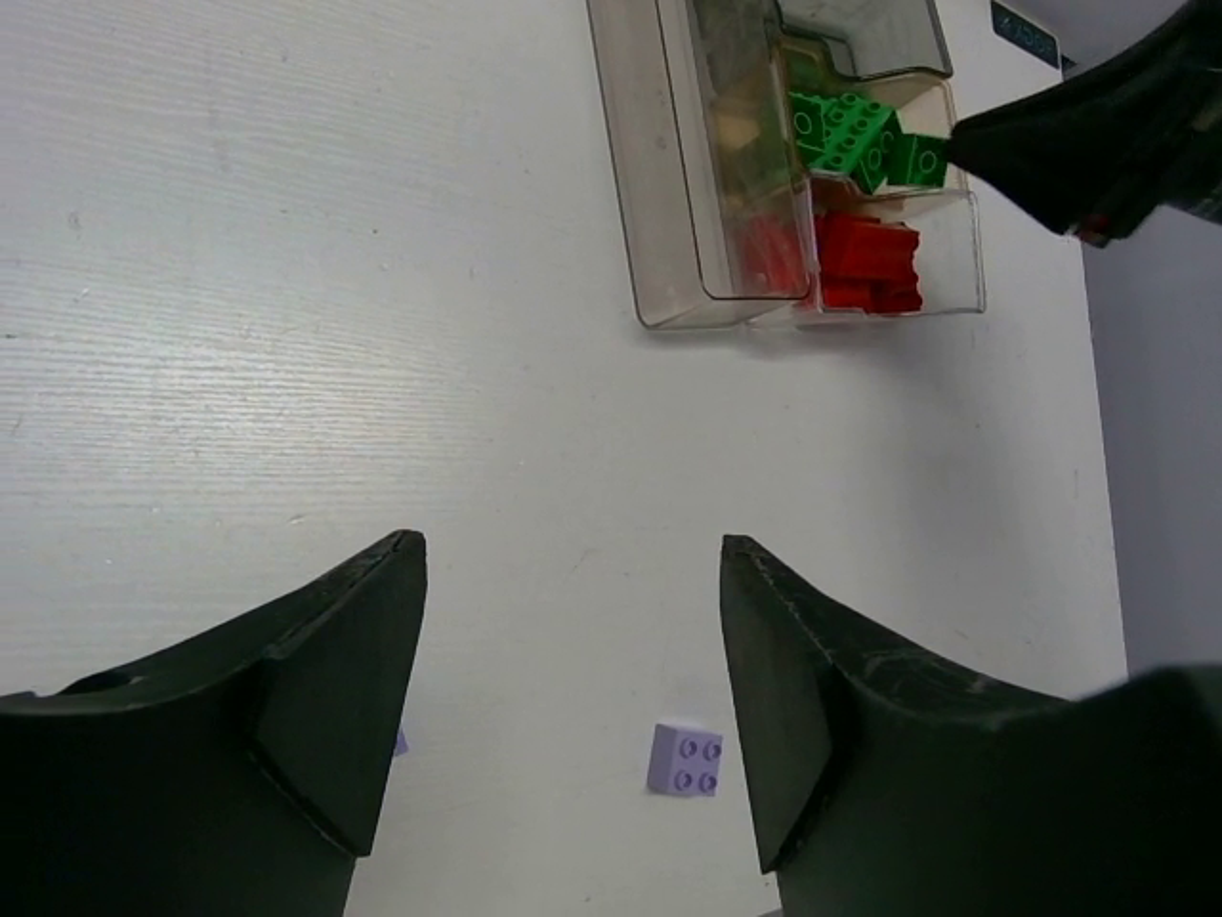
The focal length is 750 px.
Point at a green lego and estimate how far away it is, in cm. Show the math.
Pixel: (919, 163)
Edges: (917, 184), (920, 136)
Size in pixels = sqrt((920 - 917)**2 + (184 - 136)**2) = 48 px
True size ~ 2.8 cm
Distance from the camera = focal length * true size / size in pixels = 750 * 2.8 / 48 = 43.8 cm
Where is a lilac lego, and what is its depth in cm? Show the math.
Pixel: (684, 763)
Edges: (652, 757), (718, 767)
Size in pixels = sqrt((718 - 652)**2 + (767 - 757)**2) = 67 px
True size ~ 3.6 cm
Distance from the camera = focal length * true size / size in pixels = 750 * 3.6 / 67 = 40.3 cm
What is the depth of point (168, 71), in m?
0.316
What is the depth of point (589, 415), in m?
0.403
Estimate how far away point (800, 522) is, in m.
0.473
